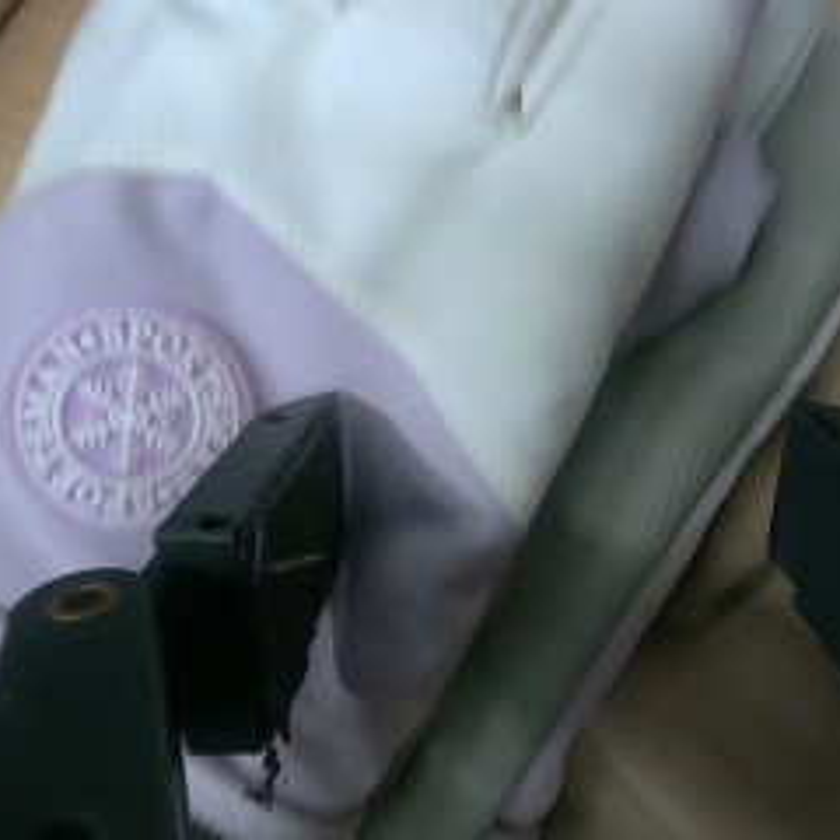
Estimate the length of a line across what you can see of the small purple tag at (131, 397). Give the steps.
Physical size ≈ 3.1 cm
Edges: (41, 489), (201, 328)
Apparent size = √((201 - 41)² + (489 - 328)²) = 227 px
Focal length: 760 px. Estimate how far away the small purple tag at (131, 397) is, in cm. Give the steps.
Depth = focal length × physical size / apparent size = 760 × 3.1 / 227 = 10.4 cm
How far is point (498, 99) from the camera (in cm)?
10.0
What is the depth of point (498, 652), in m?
0.12
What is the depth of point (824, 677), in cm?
12.4
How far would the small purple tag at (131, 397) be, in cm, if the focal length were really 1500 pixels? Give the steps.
Depth = focal length × physical size / apparent size = 1500 × 3.1 / 227 = 20.5 cm
